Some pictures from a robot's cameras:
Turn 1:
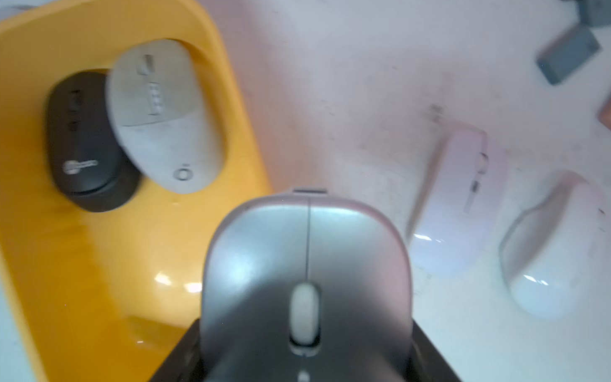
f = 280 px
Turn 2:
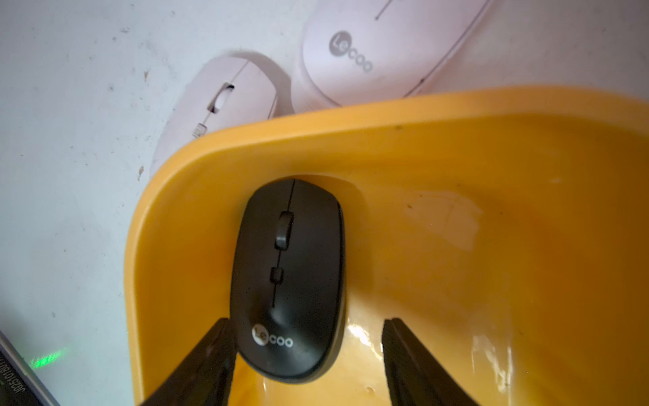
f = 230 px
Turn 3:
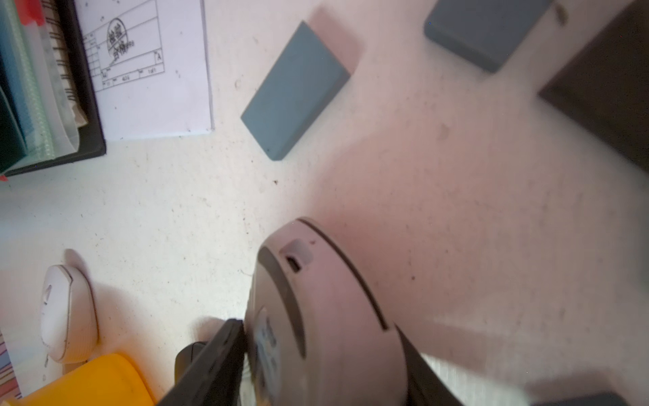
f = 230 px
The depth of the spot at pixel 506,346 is 3 inches.
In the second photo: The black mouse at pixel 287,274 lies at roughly 4 inches from the camera.
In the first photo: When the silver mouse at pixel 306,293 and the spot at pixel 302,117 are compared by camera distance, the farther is the spot at pixel 302,117.
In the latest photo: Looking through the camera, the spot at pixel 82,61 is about 7 inches away.
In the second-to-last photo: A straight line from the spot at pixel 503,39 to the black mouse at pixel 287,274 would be 6 inches long.
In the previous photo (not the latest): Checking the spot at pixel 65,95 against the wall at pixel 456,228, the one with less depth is the wall at pixel 456,228.
